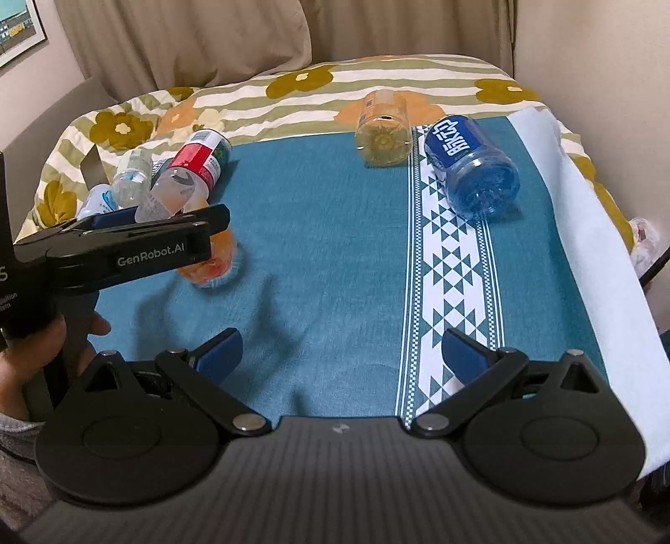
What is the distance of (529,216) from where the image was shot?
24.4cm

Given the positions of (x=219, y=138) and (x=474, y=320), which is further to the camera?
(x=219, y=138)

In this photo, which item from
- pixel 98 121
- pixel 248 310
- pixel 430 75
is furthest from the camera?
pixel 98 121

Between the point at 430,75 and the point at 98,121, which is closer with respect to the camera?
the point at 430,75

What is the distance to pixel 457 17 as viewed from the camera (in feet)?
3.061

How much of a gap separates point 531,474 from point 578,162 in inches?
23.37

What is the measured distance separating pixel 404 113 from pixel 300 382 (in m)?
0.280

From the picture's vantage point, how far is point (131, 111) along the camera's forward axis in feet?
3.766

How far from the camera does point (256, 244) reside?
28.7 cm

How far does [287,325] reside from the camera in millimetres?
228

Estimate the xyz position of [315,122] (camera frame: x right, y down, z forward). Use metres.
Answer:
(-0.064, -0.386, 0.796)

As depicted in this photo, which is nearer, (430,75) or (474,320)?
(474,320)

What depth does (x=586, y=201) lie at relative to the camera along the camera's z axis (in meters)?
0.178

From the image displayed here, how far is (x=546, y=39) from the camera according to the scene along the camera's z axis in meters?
0.632

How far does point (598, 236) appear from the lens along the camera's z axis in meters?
0.160

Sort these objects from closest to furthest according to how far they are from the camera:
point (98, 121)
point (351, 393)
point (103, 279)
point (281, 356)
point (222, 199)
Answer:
point (103, 279) < point (351, 393) < point (281, 356) < point (222, 199) < point (98, 121)

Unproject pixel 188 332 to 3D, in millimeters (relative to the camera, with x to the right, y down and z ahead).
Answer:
(-129, 60, 240)

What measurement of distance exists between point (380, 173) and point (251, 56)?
131.2 centimetres

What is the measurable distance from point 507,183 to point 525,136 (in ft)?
0.496

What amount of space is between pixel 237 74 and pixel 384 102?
1.364 metres

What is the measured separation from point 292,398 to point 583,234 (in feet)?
0.762

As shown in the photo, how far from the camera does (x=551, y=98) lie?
2.426 ft

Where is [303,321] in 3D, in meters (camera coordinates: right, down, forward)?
(-0.027, 0.044, 0.229)
